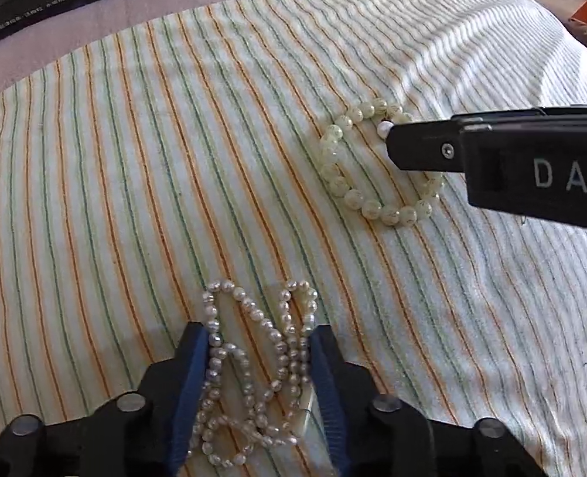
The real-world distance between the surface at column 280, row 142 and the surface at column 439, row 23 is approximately 16.1 centimetres.
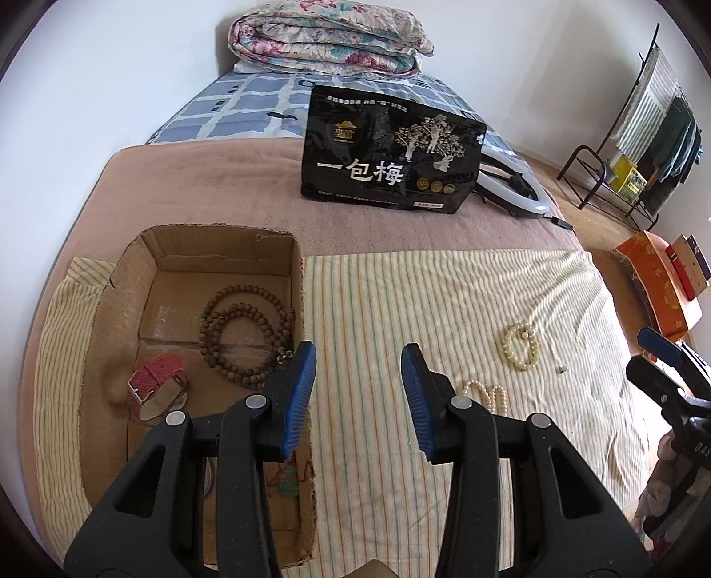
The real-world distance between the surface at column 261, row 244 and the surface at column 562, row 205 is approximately 175.5 centimetres.
